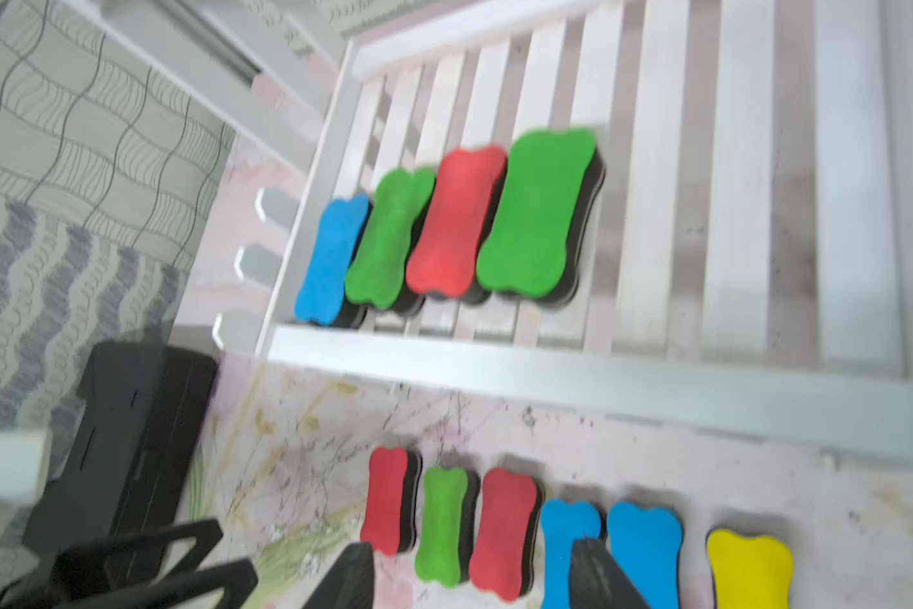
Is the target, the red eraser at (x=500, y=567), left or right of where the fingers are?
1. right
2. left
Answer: 1.
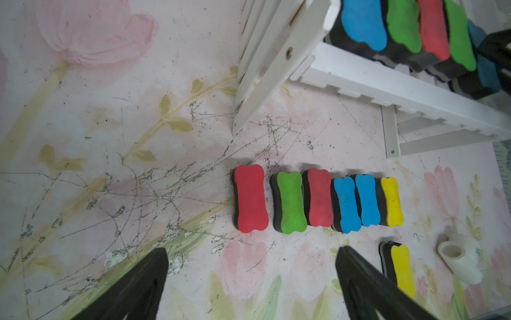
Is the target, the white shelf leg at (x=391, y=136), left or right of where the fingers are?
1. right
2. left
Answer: 1.
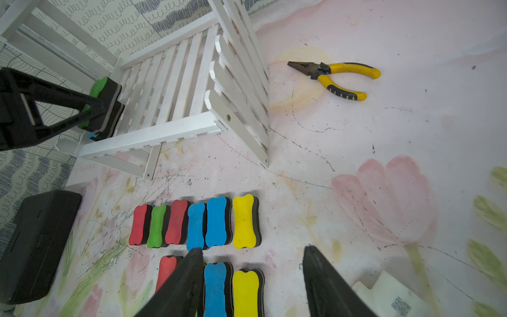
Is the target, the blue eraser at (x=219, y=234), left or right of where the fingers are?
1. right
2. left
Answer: 2.
